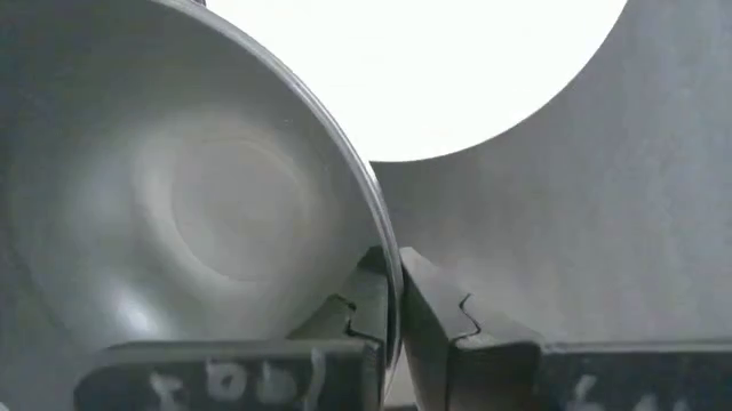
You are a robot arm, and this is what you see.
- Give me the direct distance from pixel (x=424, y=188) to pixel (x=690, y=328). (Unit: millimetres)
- 178 millimetres
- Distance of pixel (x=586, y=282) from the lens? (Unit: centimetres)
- 23.1 centimetres
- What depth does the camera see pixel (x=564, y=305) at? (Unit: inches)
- 9.3 inches
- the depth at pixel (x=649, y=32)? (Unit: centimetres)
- 21.4 centimetres
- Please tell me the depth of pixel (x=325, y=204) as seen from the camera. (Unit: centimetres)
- 12.8 centimetres
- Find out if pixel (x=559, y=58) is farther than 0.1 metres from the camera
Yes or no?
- yes
